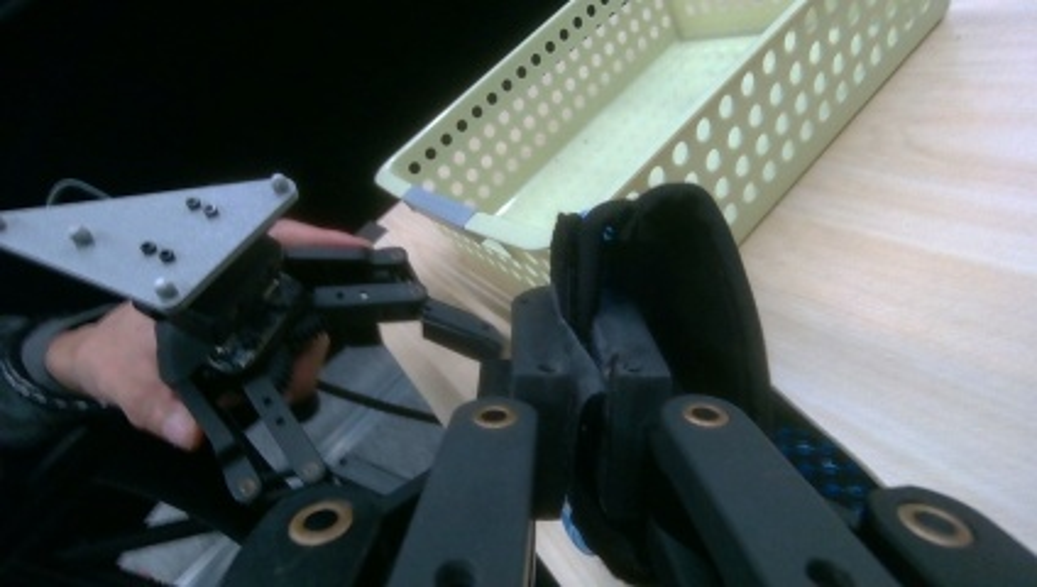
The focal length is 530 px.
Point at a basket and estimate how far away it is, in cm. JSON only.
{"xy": [654, 91], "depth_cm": 40.2}
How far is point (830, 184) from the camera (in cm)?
25.5
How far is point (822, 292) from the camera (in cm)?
21.9
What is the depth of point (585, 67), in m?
0.408
